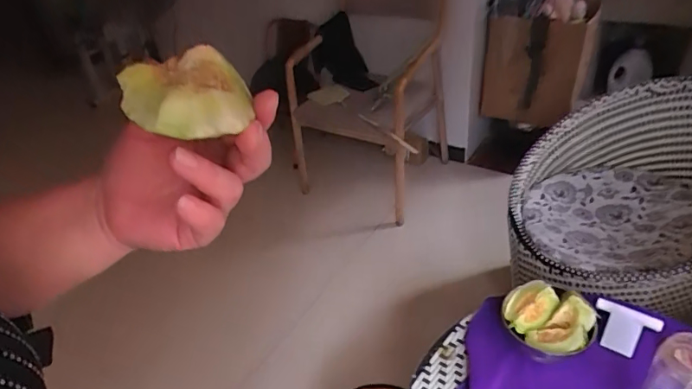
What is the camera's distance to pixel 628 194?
137.2 centimetres

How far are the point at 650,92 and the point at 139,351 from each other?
2118mm

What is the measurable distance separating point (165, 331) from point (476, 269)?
1360 millimetres

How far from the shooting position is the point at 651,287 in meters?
1.091

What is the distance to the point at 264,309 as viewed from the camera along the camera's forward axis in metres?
1.991

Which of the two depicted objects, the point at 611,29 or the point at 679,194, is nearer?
the point at 679,194

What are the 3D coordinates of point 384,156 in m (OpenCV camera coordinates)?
(0.151, -0.148, 1.899)

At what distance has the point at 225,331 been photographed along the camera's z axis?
2008mm

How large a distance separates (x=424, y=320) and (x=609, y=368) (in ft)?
3.143

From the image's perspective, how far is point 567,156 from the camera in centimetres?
146.7

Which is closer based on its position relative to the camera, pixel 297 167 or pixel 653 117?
pixel 653 117

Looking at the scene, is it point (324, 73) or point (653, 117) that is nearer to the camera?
point (653, 117)

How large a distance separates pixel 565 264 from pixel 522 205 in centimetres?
22.9

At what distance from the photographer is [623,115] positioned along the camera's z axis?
141.9cm

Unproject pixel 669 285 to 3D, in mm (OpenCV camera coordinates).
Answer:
(719, 203, 1078)

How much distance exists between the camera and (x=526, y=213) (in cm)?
136.2

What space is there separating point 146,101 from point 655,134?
1499 mm

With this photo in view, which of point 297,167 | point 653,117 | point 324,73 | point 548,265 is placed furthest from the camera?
point 297,167

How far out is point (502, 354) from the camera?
0.828 m

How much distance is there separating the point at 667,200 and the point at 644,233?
113mm

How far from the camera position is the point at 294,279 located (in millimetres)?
2031

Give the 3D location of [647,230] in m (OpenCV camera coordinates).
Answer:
(0.823, 0.098, 1.322)

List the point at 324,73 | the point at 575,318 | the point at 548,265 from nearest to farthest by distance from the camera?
the point at 575,318 → the point at 548,265 → the point at 324,73
